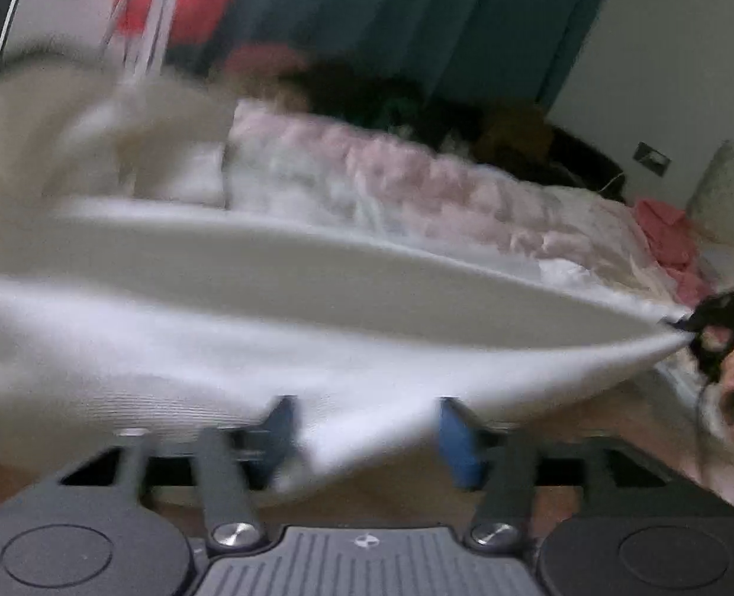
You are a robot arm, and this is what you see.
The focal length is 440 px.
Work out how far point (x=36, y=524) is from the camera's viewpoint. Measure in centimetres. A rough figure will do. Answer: 5 centimetres
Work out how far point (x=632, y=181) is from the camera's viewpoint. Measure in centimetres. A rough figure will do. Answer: 157 centimetres
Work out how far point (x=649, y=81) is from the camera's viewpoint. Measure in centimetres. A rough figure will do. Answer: 144 centimetres
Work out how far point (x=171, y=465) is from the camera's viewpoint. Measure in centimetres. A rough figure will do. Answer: 8 centimetres
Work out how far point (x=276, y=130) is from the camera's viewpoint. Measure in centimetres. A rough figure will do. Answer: 53 centimetres
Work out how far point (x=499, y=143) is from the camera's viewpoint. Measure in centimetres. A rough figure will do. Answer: 153 centimetres
